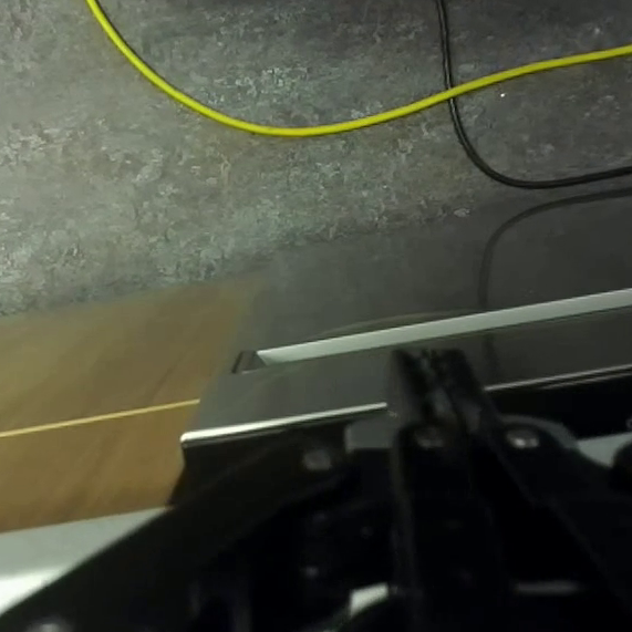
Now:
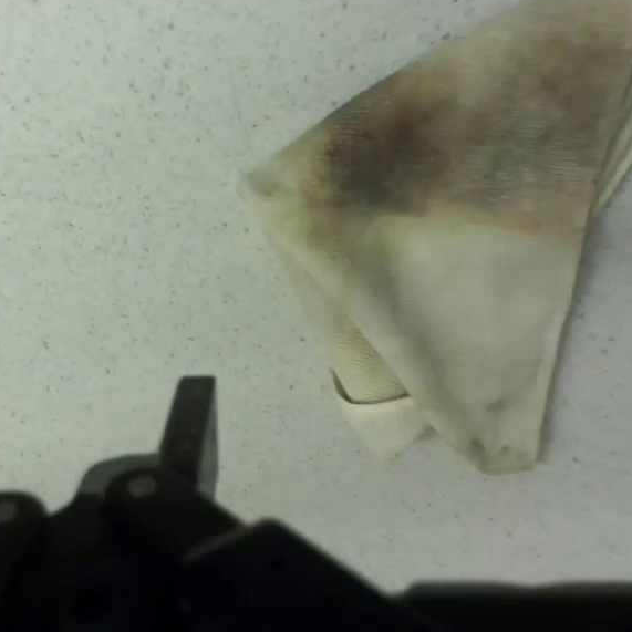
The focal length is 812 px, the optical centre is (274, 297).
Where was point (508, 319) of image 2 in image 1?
out of view
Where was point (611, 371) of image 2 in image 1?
out of view
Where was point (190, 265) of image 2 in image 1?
out of view
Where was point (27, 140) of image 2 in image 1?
out of view
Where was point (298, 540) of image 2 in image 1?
on the gripper
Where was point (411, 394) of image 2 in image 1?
out of view
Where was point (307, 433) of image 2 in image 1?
out of view
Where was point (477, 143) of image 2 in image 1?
out of view
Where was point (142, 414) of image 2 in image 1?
out of view
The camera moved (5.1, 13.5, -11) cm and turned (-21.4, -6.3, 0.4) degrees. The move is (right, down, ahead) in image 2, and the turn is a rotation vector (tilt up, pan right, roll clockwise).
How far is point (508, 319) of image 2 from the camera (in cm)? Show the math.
In image 1: out of view, so can't triangulate
Depth by eye ≈ 34.7 cm
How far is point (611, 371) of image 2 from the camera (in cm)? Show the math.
In image 1: out of view, so can't triangulate
Depth by eye ≈ 36.6 cm
